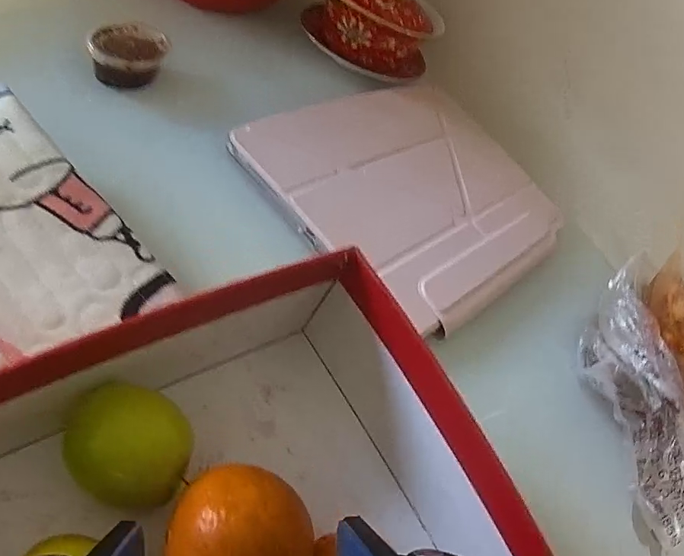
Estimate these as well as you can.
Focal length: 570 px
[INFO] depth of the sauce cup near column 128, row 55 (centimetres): 35.4
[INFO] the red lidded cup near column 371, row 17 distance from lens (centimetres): 42.3
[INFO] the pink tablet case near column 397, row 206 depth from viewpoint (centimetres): 38.3
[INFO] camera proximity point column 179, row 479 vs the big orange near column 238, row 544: big orange near column 238, row 544
